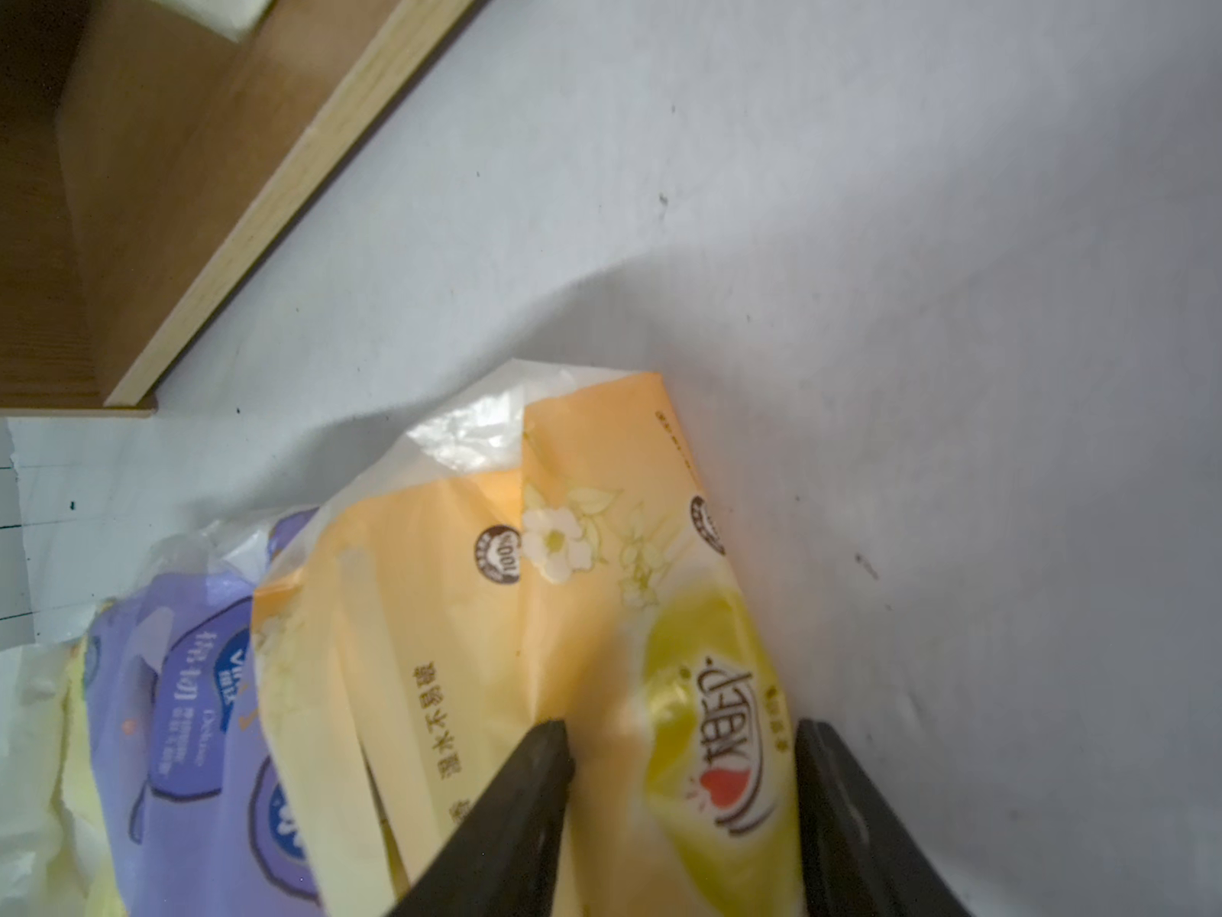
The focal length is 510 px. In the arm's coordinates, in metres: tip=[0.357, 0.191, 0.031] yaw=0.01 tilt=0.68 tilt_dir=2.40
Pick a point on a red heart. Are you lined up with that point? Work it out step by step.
Red heart: at (717, 790)
Where the gripper would land if lowered straight down: (686, 752)
Error right in the picture ~ 0.015 m
Error up in the picture ~ 0.007 m (measured parallel to the ground, though from here the point appears below the landing spot)
Picture right, in the arm's axes = (cos(yaw), sin(yaw)) = (cos(0.01), sin(0.01)) = (1.000, 0.010)
Picture up, in the arm's axes = (-sin(yaw), cos(yaw)) = (-0.010, 1.000)
Move = error right * picture right + error up * picture up = 0.015 * (1.000, 0.010) + 0.007 * (-0.010, 1.000) = (0.015, 0.007) m
Target = tip + move = (0.357, 0.191) + (0.015, 0.007) = (0.372, 0.198) m
Length of the move = sqrt(0.015**2 + 0.007**2) = 0.017 m
Lined up (within 0.02 m)? 0.017 < 0.02, so yes
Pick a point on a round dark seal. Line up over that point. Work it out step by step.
Round dark seal: at (499, 556)
Where the gripper would land if lowered straight down: (686, 752)
Error right in the picture ~ -0.028 m
Error up in the picture ~ 0.034 m
Picture right, in the arm's axes = (cos(yaw), sin(yaw)) = (cos(0.01), sin(0.01)) = (1.000, 0.010)
Picture up, in the arm's axes = (-sin(yaw), cos(yaw)) = (-0.010, 1.000)
Move = error right * picture right + error up * picture up = -0.028 * (1.000, 0.010) + 0.034 * (-0.010, 1.000) = (-0.028, 0.034) m
Target = tip + move = (0.357, 0.191) + (-0.028, 0.034) = (0.329, 0.225) m
Length of the move = sqrt((-0.028)**2 + 0.034**2) = 0.044 m
Lined up before the move (within 0.02 m)? 0.044 >= 0.02, so no
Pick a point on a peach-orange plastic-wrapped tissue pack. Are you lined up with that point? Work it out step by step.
Peach-orange plastic-wrapped tissue pack: at (585, 635)
Where the gripper would land if lowered straight down: (686, 752)
Error right in the picture ~ -0.006 m
Error up in the picture ~ 0.026 m
Picture right, in the arm's axes = (cos(yaw), sin(yaw)) = (cos(0.01), sin(0.01)) = (1.000, 0.010)
Picture up, in the arm's axes = (-sin(yaw), cos(yaw)) = (-0.010, 1.000)
Move = error right * picture right + error up * picture up = -0.006 * (1.000, 0.010) + 0.026 * (-0.010, 1.000) = (-0.006, 0.026) m
Target = tip + move = (0.357, 0.191) + (-0.006, 0.026) = (0.351, 0.217) m
Length of the move = sqrt((-0.006)**2 + 0.026**2) = 0.027 m
Lined up (within 0.02 m)? 0.027 >= 0.02, so no
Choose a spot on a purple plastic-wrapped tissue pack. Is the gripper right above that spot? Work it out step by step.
Purple plastic-wrapped tissue pack: at (197, 715)
Where the gripper would land if lowered straight down: (686, 752)
Error right in the picture ~ -0.109 m
Error up in the picture ~ -0.006 m (measured parallel to the ground, though from here the point appears above the landing spot)
Picture right, in the arm's axes = (cos(yaw), sin(yaw)) = (cos(0.01), sin(0.01)) = (1.000, 0.010)
Picture up, in the arm's axes = (-sin(yaw), cos(yaw)) = (-0.010, 1.000)
Move = error right * picture right + error up * picture up = -0.109 * (1.000, 0.010) + (-0.006) * (-0.010, 1.000) = (-0.109, -0.007) m
Target = tip + move = (0.357, 0.191) + (-0.109, -0.007) = (0.248, 0.184) m
Length of the move = sqrt((-0.109)**2 + (-0.007)**2) = 0.109 m
Lined up (within 0.02 m)? 0.109 >= 0.02, so no
